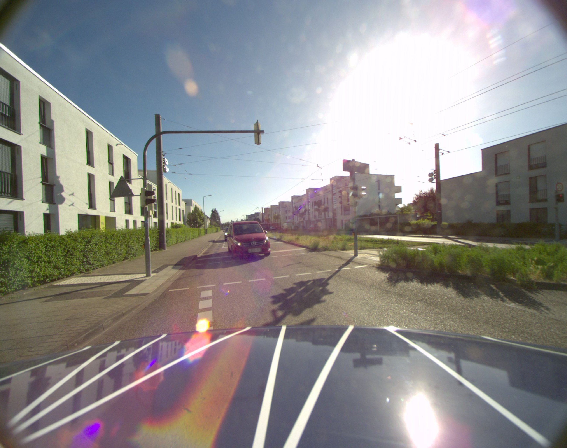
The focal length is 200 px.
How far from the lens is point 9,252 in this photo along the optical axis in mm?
4848

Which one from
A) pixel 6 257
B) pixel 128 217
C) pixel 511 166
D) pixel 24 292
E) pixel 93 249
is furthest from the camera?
pixel 511 166

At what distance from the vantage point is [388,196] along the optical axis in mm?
45984

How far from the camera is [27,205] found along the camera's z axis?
29.0 ft

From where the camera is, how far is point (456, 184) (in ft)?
77.4

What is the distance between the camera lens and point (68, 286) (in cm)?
626

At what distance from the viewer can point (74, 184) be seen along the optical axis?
11650 millimetres

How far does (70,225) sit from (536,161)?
35.3 m

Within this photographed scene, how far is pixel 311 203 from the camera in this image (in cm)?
6318

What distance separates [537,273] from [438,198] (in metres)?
20.5

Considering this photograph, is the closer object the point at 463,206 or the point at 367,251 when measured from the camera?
the point at 367,251

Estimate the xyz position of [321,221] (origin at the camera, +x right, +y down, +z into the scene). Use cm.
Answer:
(989, -130, 5352)

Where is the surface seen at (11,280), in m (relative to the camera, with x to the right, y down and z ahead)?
(-6.73, 1.34, 4.90)

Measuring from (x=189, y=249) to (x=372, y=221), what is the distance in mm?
32869

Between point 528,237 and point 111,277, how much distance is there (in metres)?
26.6

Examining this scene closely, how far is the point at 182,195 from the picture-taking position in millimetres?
38995

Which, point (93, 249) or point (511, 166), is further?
point (511, 166)

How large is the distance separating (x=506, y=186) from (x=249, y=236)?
84.5 feet

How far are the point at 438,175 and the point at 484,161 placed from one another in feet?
15.2

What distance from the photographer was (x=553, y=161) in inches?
652

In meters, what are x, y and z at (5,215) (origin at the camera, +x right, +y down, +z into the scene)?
(-11.41, -0.44, 8.15)

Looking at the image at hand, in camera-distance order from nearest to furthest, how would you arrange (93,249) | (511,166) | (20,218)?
1. (93,249)
2. (20,218)
3. (511,166)

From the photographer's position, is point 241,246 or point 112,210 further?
point 112,210
